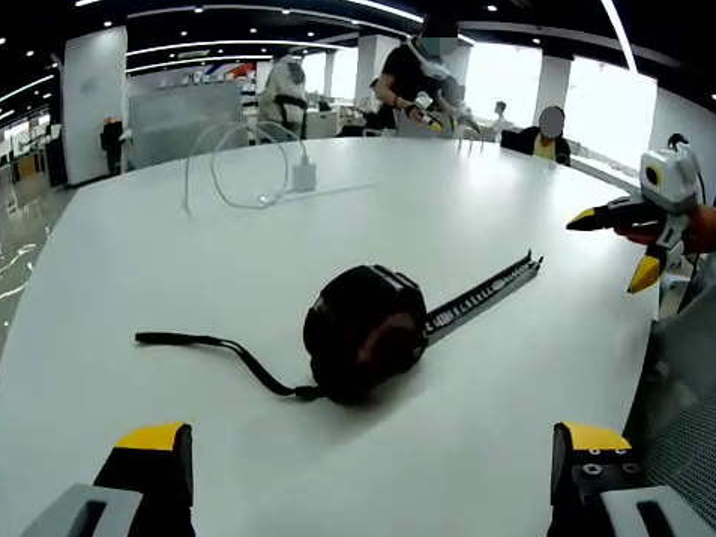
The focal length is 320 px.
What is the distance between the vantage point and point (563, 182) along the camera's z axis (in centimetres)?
109.5

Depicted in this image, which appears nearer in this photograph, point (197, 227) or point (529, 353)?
point (529, 353)

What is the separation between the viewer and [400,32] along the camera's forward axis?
15.350 feet

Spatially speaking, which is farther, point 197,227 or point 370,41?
point 370,41

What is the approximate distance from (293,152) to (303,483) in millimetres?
969

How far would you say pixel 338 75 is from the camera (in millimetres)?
5721

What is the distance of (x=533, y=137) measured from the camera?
1.849 meters

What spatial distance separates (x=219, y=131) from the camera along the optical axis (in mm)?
1078

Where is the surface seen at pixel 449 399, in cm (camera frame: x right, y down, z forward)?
(6.9, 10.0, 22.1)

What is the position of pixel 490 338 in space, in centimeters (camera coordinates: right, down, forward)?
(12.6, 6.7, 28.1)

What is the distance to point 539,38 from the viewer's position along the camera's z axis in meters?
3.745

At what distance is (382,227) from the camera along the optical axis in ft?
1.592

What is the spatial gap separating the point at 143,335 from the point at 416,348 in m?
0.243

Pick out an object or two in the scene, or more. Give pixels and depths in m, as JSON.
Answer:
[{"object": "case", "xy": [367, 332], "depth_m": 0.181}]

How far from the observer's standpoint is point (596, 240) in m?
0.555

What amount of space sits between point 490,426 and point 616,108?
18.361 feet

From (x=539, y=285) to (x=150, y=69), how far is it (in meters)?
7.203

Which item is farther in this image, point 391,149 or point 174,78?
point 174,78
